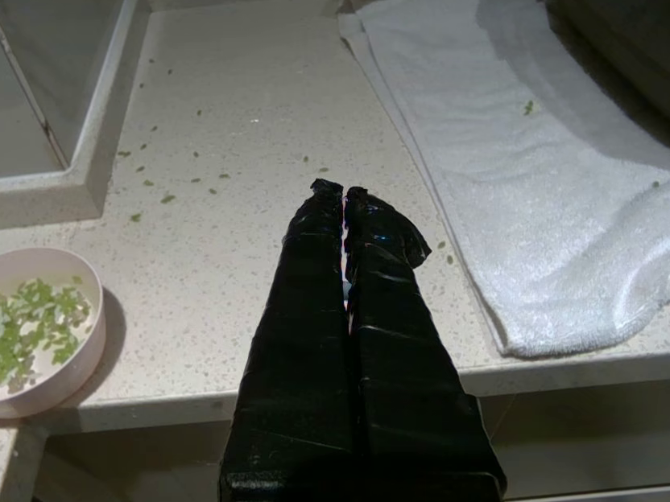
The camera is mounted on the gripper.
Q1. Straight-line distance, the spot at (78,326) to the spot at (105,112) in metres? Reply in plain English.
A1. They're about 0.242 meters apart.

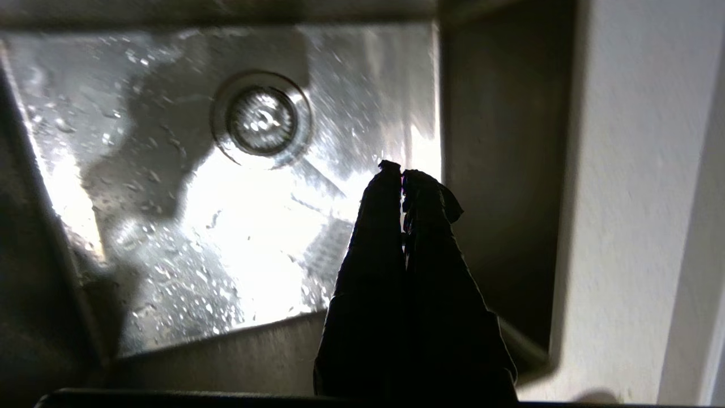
Q2. Straight-line distance, the spot at (459,132) to the spot at (212,189) in metres? Reply in plain English.
A2. They're about 0.308 meters apart.

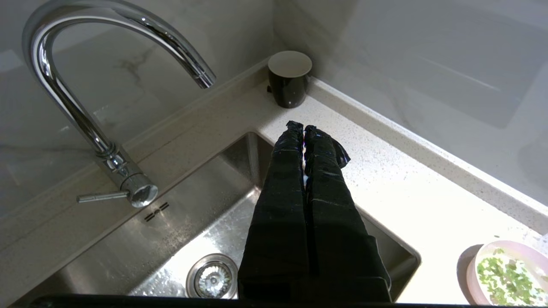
Q3. Straight-line distance, the spot at (43,229) to the spot at (324,241) in metres? Reply in plain English.
A3. They're about 0.565 meters apart.

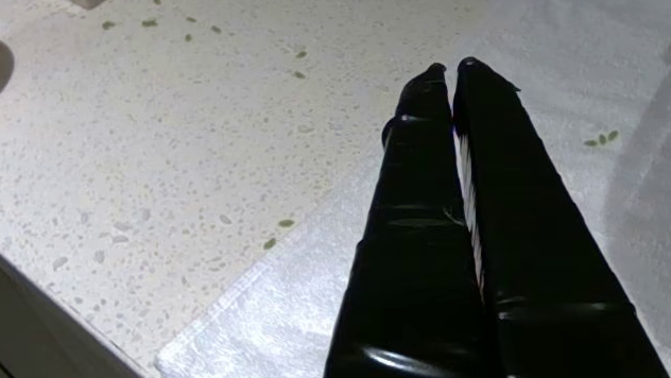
Q4. Straight-line distance, the spot at (598,89) to the spot at (35,367) in metres? Reply in plain English.
A4. They're about 0.635 meters apart.

